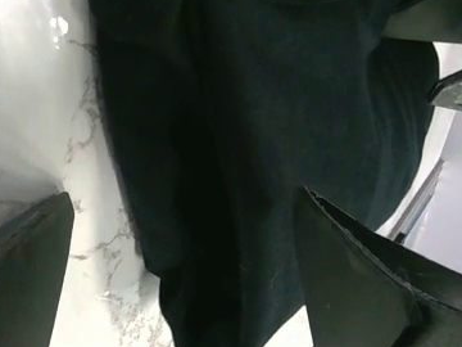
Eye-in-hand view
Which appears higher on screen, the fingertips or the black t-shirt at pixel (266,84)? The black t-shirt at pixel (266,84)
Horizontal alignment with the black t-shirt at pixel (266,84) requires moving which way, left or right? Right
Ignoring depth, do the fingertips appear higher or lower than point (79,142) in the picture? Lower
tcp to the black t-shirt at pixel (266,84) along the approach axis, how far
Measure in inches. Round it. 1 inch
